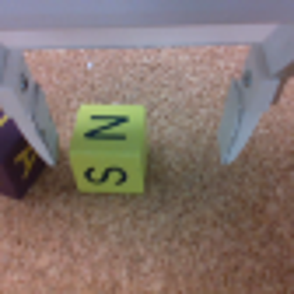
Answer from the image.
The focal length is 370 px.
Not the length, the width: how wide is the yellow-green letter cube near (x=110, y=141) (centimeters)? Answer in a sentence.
A gripper closing on the yellow-green letter cube near (x=110, y=141) needs an opening of about 3.5 centimeters.
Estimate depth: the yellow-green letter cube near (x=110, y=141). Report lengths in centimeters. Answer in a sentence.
Measured from the camera, the yellow-green letter cube near (x=110, y=141) is 17.7 centimeters away.
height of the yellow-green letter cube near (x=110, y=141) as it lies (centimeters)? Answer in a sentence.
The yellow-green letter cube near (x=110, y=141) stands 3.4 centimeters high.
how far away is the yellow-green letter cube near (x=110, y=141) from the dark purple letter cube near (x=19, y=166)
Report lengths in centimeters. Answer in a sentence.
Taking depth into account, the dark purple letter cube near (x=19, y=166) and the yellow-green letter cube near (x=110, y=141) are 4.8 centimeters apart.
